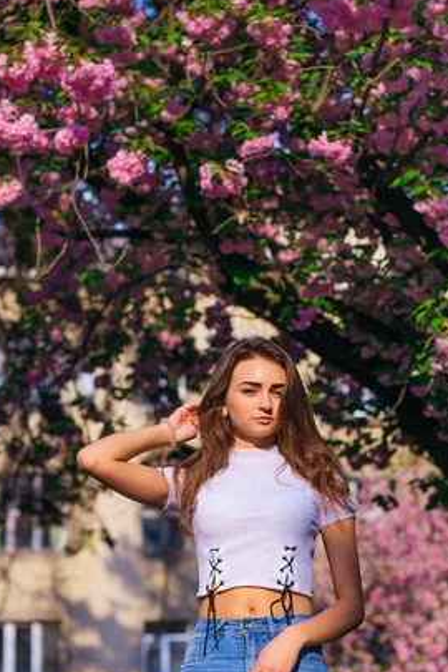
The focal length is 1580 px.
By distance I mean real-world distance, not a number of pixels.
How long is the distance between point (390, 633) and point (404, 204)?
20.3 metres

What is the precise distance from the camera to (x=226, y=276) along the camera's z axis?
38.3 feet

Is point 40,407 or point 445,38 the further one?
point 40,407

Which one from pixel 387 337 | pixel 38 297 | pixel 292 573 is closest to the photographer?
pixel 292 573

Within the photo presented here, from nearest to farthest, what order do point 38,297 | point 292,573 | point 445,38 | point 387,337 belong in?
point 292,573, point 445,38, point 387,337, point 38,297

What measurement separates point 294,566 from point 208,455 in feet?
1.41

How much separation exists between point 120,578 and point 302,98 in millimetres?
24276

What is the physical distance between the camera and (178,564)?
33.8m

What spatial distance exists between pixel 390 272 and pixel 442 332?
411 centimetres

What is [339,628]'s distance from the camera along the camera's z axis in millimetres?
4308

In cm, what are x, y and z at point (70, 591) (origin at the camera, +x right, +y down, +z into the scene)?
(-320, 532, 3311)

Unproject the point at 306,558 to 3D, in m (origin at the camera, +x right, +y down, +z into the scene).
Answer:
(0.23, 0.62, 4.43)

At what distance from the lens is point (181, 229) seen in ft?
39.6

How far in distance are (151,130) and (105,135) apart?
477mm

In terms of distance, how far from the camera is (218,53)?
10.2 meters

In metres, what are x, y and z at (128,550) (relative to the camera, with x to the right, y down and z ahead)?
(-2.01, 4.51, 33.49)

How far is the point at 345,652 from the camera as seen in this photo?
30159 mm

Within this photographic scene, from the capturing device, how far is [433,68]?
10365mm

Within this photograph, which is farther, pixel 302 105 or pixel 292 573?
pixel 302 105

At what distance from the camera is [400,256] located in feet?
37.4

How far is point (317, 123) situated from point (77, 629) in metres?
24.1

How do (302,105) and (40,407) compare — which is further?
(40,407)

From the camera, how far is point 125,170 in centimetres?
958
